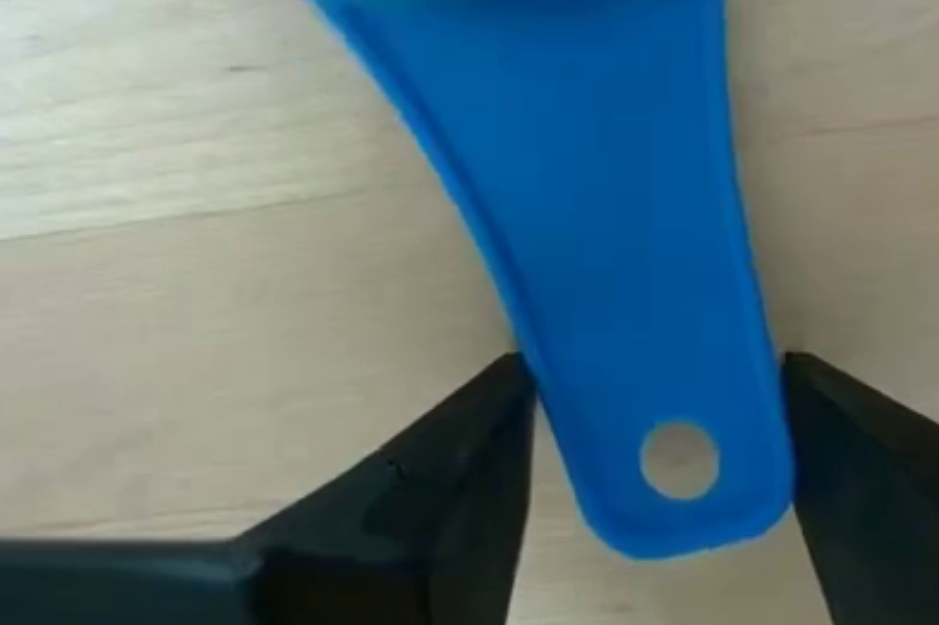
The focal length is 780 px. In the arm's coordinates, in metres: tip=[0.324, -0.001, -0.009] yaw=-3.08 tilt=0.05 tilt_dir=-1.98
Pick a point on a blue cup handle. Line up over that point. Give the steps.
Blue cup handle: at (635, 288)
Where the gripper would land: (654, 382)
Gap right in the picture ≈ -0.003 m
Gap up in the picture ≈ 0.015 m
Picture right, in the arm's axes = (cos(yaw), sin(yaw)) = (cos(-3.08), sin(-3.08)) = (-0.998, -0.062)
Picture up, in the arm's axes = (-sin(yaw), cos(yaw)) = (0.062, -0.998)
Move = gap right * picture right + gap up * picture up = -0.003 * (-0.998, -0.062) + 0.015 * (0.062, -0.998) = (0.004, -0.015) m
New position = tip + move = (0.324, -0.001) + (0.004, -0.015) = (0.328, -0.016) m
Length of the move = sqrt(0.004^2 + (-0.015)^2) = 0.016 m
Lined up already (within 0.02 m)? 0.016 < 0.02, so yes
